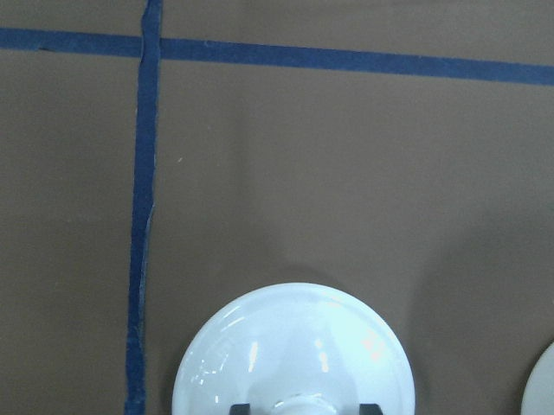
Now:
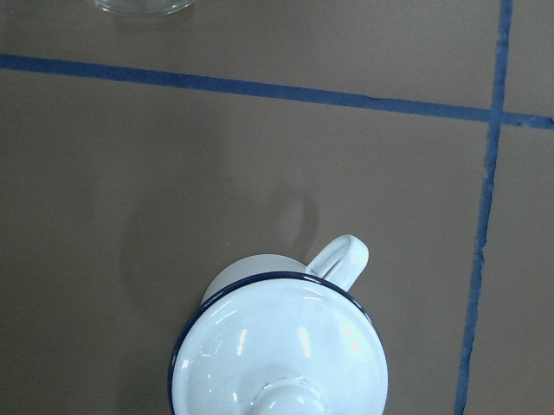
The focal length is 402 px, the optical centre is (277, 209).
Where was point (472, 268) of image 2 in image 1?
out of view
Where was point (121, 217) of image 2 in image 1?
[407, 271]
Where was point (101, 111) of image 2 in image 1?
[377, 119]
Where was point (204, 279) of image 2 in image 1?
[523, 356]
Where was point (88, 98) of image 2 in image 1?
[358, 100]
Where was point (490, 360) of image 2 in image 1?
out of view
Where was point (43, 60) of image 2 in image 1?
[295, 48]
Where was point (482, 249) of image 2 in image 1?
out of view
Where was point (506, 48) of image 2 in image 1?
out of view
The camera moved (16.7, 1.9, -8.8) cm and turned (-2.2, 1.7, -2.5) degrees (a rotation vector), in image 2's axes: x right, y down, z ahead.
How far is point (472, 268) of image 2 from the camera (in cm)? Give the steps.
Same point in image 1: out of view, so can't triangulate
Depth by eye ≈ 31.2 cm
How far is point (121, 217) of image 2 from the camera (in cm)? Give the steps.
Same point in image 1: (407, 271)
Lens distortion: small
Corrected for the turn = (407, 271) rotated by (2.2, -1.7, 2.5) degrees = (391, 260)
Shift in x = 391 − 121 = 270 px
Pixels from centre = 391 − 277 = 114 px
Depth = (focal length × move right − pixels from centre × move ahead) ÷ shift = (402 × 16.7 − 114 × (-8.8)) ÷ 270 = (6713.4 − (-1003.2)) ÷ 270 = 7716.6 ÷ 270 = 28.6 cm
